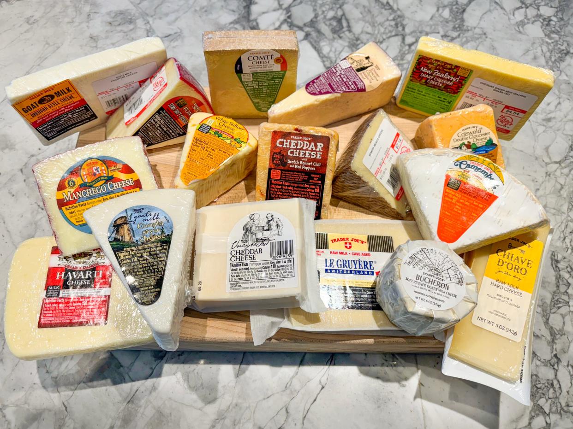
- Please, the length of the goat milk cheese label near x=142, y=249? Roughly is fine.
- Around 79 mm.
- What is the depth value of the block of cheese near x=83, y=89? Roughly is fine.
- Around 495 mm.
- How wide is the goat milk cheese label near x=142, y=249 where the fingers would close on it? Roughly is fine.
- Around 44 mm.
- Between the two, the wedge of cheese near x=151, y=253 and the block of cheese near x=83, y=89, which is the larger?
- The block of cheese.
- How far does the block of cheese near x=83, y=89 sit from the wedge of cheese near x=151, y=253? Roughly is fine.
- Around 197 mm.
